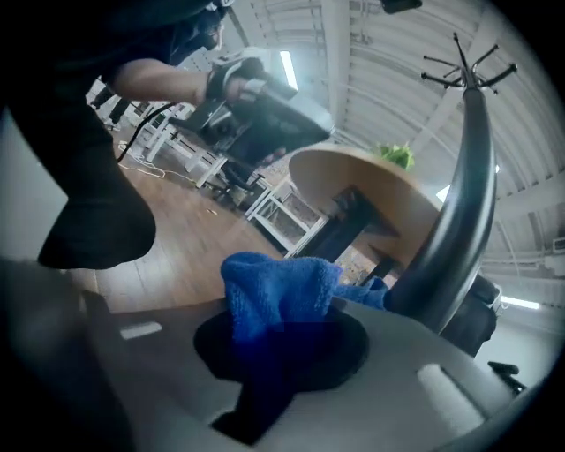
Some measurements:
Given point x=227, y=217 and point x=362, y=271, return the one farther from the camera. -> Point x=362, y=271
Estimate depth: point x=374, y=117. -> Roughly 1.81 m
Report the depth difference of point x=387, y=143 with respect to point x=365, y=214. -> Roughly 1.64 m
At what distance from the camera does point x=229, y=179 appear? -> Roughly 1.87 m
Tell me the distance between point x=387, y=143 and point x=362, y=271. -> Roughly 2.61 m
